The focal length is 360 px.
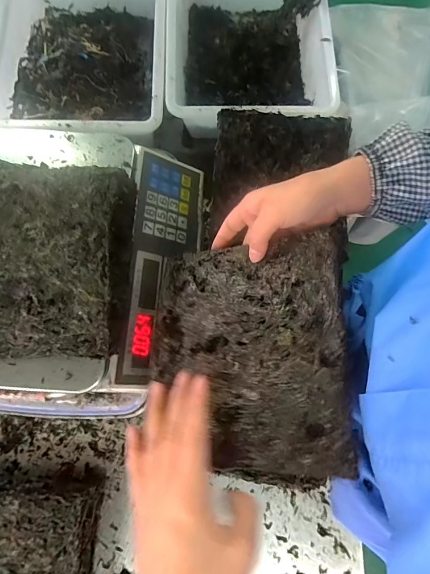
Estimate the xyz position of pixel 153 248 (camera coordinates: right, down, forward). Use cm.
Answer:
(-8.1, -5.3, 48.7)

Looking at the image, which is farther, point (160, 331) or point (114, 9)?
point (114, 9)

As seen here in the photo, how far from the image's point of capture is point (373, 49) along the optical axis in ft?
3.582

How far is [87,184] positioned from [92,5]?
55.8cm

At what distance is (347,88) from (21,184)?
3.677 ft

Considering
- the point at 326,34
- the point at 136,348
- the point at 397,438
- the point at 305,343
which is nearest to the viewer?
the point at 397,438

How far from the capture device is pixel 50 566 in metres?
0.525

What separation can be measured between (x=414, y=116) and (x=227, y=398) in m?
0.947

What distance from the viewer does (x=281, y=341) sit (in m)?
0.312

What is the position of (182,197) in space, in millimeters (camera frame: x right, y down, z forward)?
(-46, -133, 526)

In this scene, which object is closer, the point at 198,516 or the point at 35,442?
the point at 198,516

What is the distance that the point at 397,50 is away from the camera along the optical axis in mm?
1097

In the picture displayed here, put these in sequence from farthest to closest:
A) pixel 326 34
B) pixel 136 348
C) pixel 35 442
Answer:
pixel 35 442
pixel 326 34
pixel 136 348

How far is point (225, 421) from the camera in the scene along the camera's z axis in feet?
1.030

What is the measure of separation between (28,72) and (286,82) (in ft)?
1.505

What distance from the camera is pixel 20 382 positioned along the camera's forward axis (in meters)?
0.405

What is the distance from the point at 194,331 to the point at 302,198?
0.158 metres

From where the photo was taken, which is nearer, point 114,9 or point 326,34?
point 326,34

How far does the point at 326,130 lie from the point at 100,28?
0.504m

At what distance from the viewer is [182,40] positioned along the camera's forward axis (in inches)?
25.50

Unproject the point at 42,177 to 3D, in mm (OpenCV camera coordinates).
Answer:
(-177, -114, 374)

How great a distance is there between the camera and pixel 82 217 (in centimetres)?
37.3

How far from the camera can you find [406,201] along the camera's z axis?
0.311 metres
